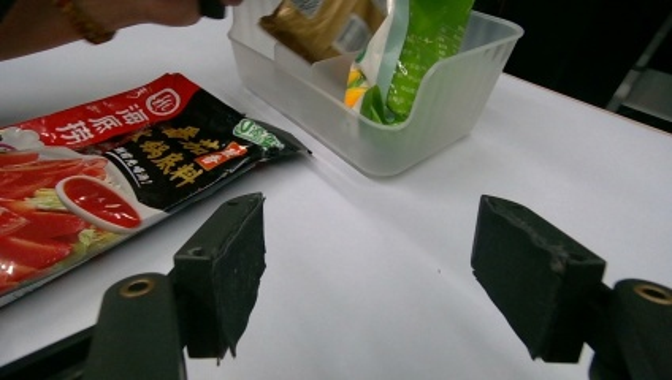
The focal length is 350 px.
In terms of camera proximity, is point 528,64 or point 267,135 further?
point 528,64

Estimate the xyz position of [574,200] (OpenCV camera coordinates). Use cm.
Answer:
(17.8, 0.8, 25.6)

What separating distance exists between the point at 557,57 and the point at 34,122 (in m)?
1.50

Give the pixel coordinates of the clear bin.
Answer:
(428, 103)

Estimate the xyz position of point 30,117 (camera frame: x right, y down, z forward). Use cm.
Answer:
(-26.9, -6.4, 30.1)

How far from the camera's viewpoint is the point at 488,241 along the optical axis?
0.299 feet

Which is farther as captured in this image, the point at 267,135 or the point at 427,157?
the point at 427,157

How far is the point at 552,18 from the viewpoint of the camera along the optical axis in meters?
1.30

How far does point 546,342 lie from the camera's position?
0.07 meters

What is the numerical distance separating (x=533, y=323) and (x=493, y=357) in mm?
110

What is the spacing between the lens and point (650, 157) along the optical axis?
305 mm

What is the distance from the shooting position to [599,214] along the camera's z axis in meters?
0.25

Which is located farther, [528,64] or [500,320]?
[528,64]

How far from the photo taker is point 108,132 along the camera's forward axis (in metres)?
0.25

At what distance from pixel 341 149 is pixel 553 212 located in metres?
0.16

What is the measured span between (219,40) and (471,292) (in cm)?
43.3

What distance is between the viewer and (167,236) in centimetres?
21.0

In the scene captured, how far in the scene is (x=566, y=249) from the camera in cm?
6.8
